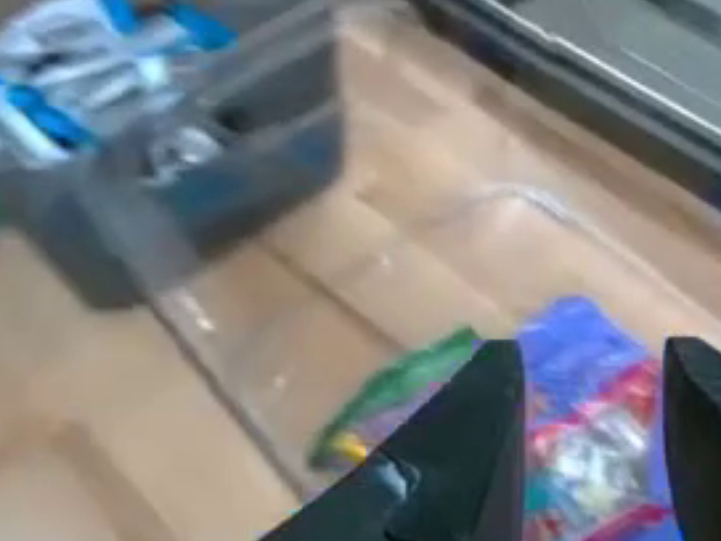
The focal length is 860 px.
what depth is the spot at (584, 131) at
I'd say 14.6 in.
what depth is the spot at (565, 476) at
I'd say 9.9 in.
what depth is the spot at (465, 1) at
I'd say 16.3 in.
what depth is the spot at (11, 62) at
I'd say 16.6 in.
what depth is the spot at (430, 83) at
I'd say 16.0 in.
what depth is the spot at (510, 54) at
I'd say 15.4 in.
